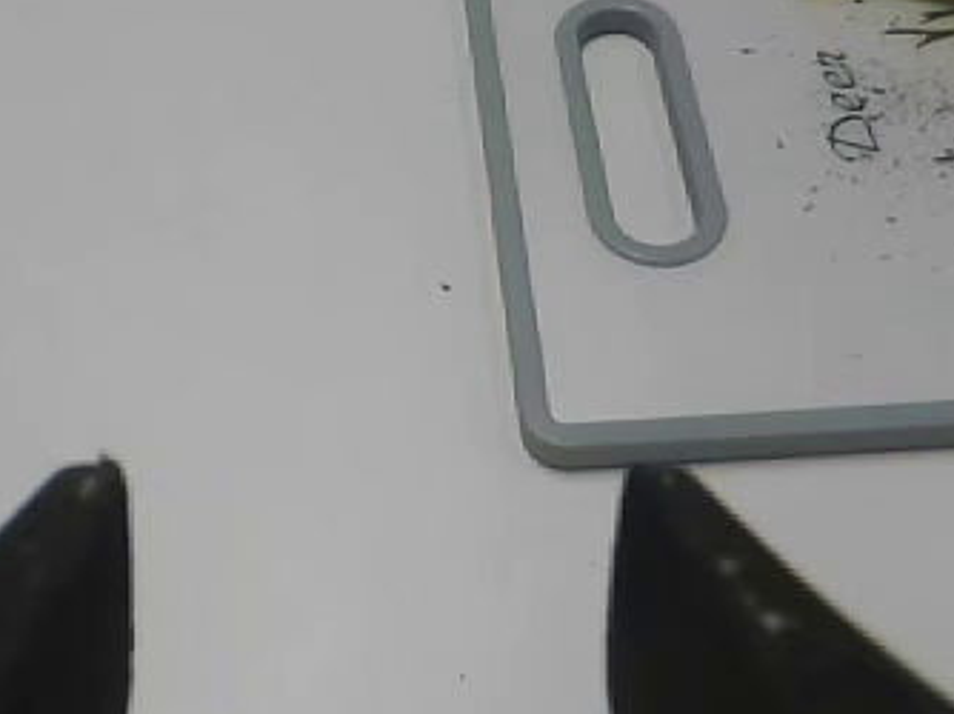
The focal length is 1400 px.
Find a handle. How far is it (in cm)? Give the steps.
Location: (601, 18)
Endpoints: (574, 148), (701, 114)
Size in pixels = sqrt((701 - 574)**2 + (148 - 114)**2) = 131 px
True size ~ 4.2 cm
Depth = focal length * true size / size in pixels = 1400 * 4.2 / 131 = 44.9 cm
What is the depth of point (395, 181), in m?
0.437
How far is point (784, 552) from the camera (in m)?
0.353
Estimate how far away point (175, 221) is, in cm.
43.4
